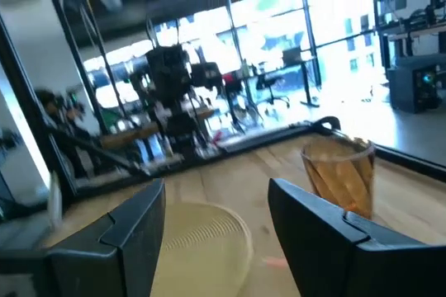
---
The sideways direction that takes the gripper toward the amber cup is right.
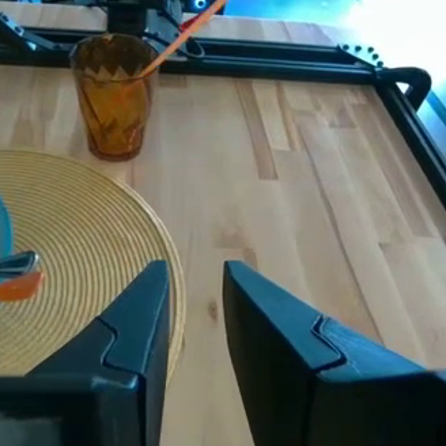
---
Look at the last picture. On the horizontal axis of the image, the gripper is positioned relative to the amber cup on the right.
